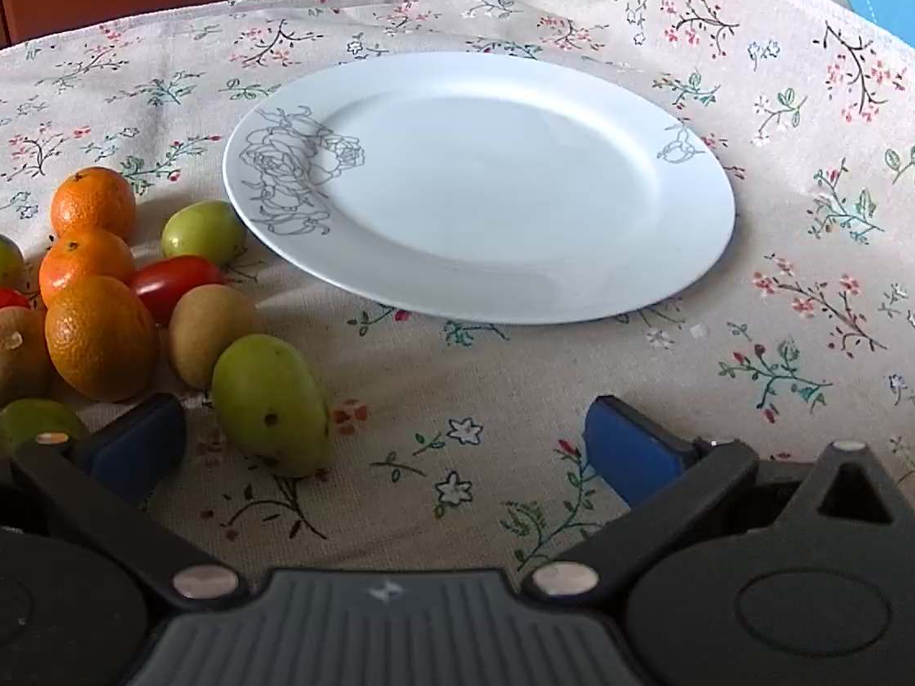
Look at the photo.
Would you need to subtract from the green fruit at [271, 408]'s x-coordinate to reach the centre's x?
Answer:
no
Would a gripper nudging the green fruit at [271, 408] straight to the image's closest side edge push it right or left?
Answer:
left
